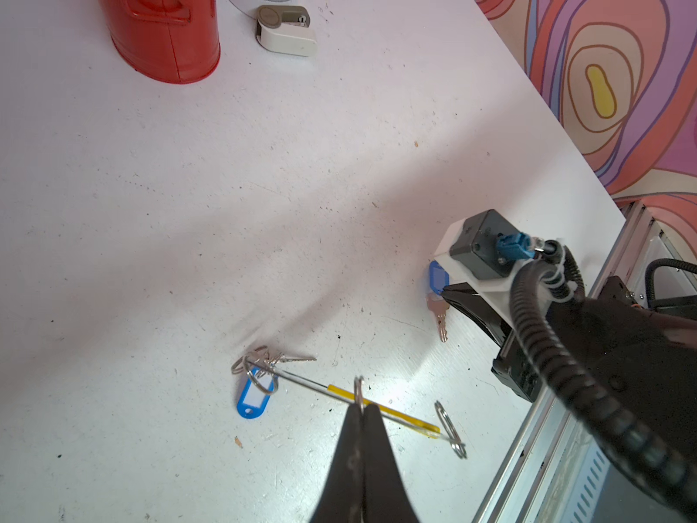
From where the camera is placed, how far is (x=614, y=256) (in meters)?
0.471

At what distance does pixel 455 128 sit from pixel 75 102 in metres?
0.417

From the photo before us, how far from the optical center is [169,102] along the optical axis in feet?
0.929

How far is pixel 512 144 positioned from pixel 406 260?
0.919ft

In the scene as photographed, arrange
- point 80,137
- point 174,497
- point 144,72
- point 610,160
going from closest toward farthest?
point 174,497 < point 80,137 < point 144,72 < point 610,160

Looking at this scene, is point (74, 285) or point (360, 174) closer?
point (74, 285)

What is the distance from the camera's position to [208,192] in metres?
0.276

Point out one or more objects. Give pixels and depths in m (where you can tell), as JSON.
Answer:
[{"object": "keyring", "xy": [451, 431]}, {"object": "blue tag", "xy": [253, 393], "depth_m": 0.251}]

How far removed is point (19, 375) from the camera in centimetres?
20.8

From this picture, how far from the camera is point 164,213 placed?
0.260 metres

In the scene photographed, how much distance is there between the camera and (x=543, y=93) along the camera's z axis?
56.7cm

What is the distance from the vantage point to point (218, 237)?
27.0 cm

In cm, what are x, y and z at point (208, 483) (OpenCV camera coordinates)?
(-10.5, 15.6, 22.7)

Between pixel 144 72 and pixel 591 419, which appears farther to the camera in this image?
pixel 144 72

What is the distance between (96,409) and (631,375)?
1.033ft

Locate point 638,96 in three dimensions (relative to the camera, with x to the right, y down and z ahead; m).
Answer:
(0.493, -0.262, 0.470)

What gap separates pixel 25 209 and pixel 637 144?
0.831 metres

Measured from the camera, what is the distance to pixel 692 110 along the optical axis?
43.1 centimetres
